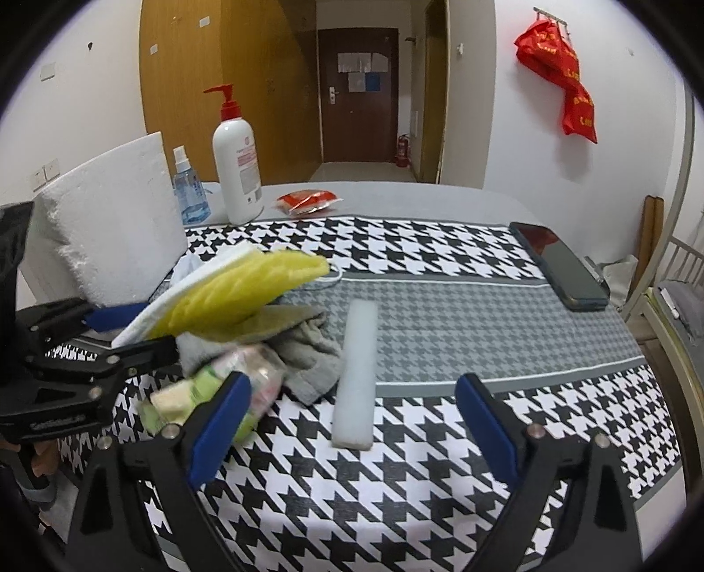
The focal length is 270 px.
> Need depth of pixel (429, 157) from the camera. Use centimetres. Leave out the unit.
235.8
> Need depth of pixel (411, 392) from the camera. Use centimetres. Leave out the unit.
15.6
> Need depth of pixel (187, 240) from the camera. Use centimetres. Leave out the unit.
29.7
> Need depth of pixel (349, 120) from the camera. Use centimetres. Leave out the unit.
306.0
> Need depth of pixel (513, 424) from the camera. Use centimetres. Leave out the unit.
7.0
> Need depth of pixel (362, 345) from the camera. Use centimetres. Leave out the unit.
17.1
